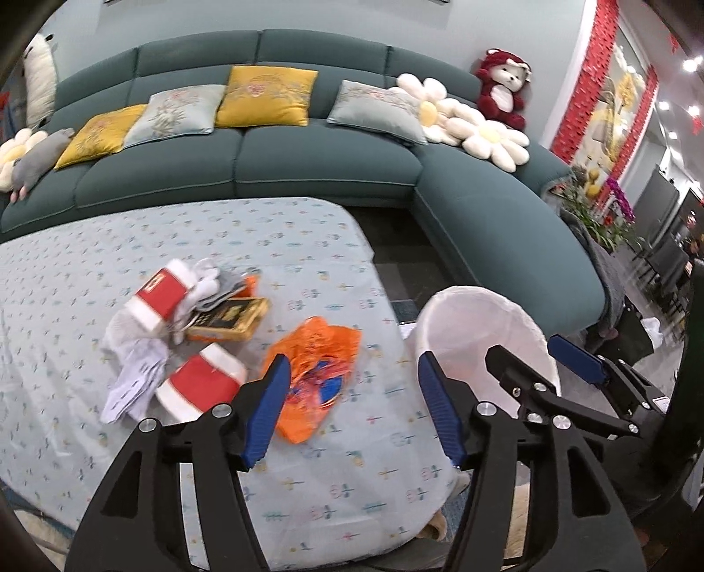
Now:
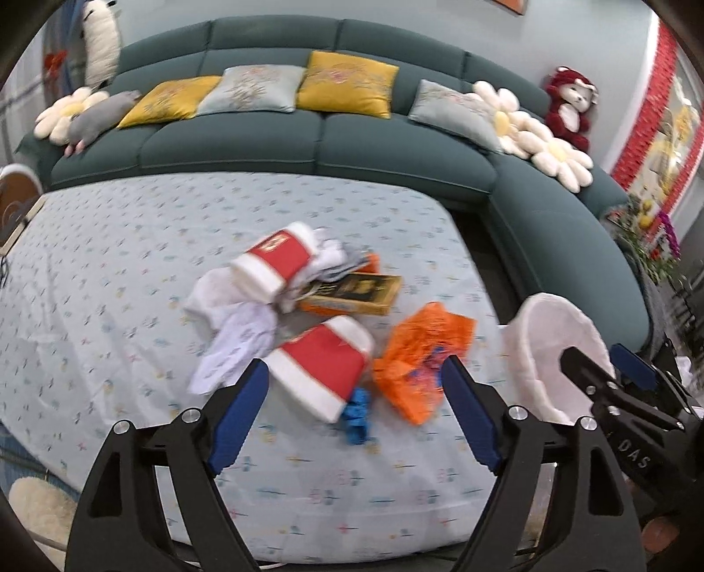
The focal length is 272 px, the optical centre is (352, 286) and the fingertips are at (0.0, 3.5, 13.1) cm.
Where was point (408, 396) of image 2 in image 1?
[288, 415]
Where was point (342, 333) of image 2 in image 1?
[212, 361]
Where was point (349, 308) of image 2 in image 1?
[218, 336]
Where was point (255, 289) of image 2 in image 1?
[143, 327]
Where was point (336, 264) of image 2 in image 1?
[211, 294]
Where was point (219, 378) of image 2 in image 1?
[122, 408]
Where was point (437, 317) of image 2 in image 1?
[314, 332]
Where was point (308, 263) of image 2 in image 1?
[185, 296]
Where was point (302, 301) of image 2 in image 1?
[186, 332]
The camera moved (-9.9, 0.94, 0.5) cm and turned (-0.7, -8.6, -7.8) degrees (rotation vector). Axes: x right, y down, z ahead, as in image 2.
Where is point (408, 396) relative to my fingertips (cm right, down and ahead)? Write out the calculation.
In image 1: (288, 415)
Lens distortion: too large to triangulate
Estimated depth ~ 24.2 cm
Right of the camera ~ 5.3 cm
Down from the camera ~ 10.6 cm
From the fingertips = (right, down, depth) - fingertips = (5.3, 10.6, 24.2) - (0.0, 3.5, 13.1) = (5.3, 7.1, 11.1) cm
Between the fingers? no
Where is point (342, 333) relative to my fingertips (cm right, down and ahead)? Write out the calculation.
In image 1: (212, 361)
Lens distortion: too large to triangulate
Estimated depth ~ 24.5 cm
Right of the camera = (x - centre x) * depth / focal length = (342 - 352) * 24.5 / 272 = -0.9 cm
Down from the camera = (y - centre y) * depth / focal length = (333 - 286) * 24.5 / 272 = 4.2 cm
From the fingertips = (right, down, depth) - fingertips = (-0.9, 4.2, 24.5) - (0.0, 3.5, 13.1) = (-0.9, 0.7, 11.4) cm
Between the fingers? no
